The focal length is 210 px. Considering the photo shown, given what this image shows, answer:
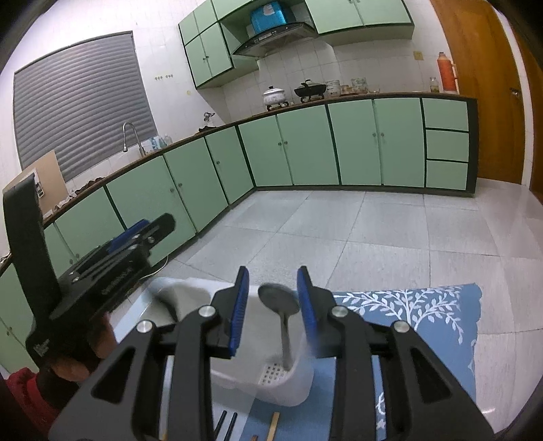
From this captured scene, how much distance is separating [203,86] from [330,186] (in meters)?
1.854

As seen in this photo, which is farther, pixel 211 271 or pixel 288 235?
pixel 288 235

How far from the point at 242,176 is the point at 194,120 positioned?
0.921m

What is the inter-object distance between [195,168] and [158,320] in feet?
5.187

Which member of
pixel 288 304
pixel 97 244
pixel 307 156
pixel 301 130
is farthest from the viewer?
pixel 307 156

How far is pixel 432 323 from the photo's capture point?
177mm

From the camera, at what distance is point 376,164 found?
143.1cm

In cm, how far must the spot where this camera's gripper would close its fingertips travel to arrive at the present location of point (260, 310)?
4.8

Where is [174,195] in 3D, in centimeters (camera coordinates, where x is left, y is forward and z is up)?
(73.0, 143.0, 20.1)

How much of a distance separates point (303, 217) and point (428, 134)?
114.2 cm

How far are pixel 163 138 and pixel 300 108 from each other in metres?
1.358

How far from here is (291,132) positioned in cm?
166.9

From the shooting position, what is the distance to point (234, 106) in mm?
2378

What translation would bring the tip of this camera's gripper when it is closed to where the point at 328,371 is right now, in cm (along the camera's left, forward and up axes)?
(-6.1, 5.1, -13.0)

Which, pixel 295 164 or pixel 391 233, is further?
pixel 295 164

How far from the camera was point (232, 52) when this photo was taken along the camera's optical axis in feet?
5.148

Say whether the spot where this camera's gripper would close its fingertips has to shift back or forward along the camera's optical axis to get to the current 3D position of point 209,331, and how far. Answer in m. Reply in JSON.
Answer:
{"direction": "back", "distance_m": 0.059}

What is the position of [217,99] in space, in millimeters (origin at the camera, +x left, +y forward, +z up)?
(710, 2281, 1584)

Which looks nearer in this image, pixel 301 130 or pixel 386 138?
pixel 386 138

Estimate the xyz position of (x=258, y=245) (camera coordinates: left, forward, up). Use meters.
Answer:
(0.094, 1.362, -0.154)

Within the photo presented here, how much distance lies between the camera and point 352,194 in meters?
1.615

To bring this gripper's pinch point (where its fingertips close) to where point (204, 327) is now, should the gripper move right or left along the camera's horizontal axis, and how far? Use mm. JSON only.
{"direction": "left", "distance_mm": 27}

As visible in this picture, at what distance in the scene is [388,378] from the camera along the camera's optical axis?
51 mm

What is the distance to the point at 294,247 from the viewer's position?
1.245 m

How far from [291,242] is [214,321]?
4.034 ft

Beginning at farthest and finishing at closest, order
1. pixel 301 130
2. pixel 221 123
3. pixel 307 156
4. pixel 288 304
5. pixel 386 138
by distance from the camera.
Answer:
pixel 221 123
pixel 307 156
pixel 301 130
pixel 386 138
pixel 288 304

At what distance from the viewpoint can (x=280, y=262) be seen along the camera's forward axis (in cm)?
116.5
